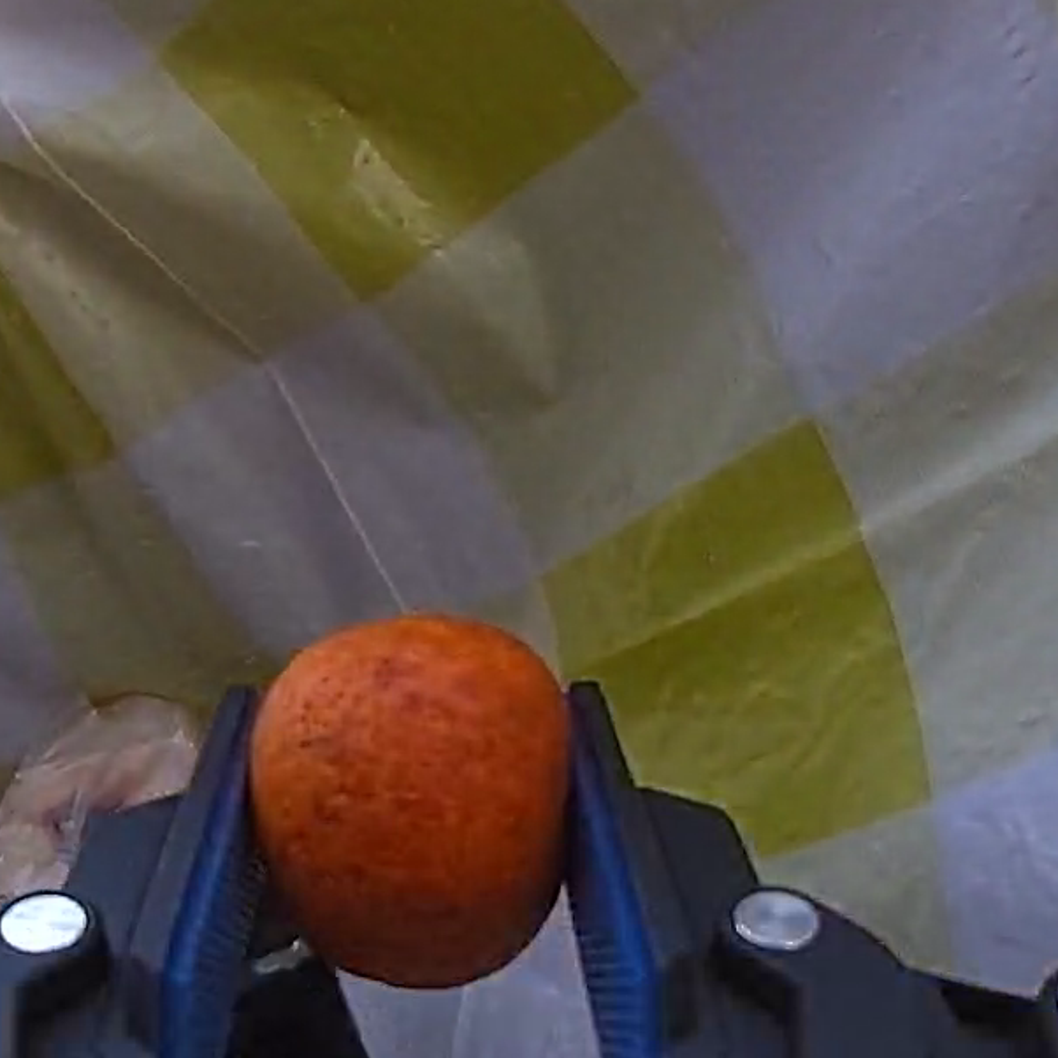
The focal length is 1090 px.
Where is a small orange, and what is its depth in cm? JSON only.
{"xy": [405, 744], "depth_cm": 9.7}
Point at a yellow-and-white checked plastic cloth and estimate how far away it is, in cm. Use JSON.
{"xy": [1020, 134], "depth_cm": 12.1}
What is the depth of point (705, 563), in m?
0.154
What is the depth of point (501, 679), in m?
0.103
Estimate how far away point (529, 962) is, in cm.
15.8
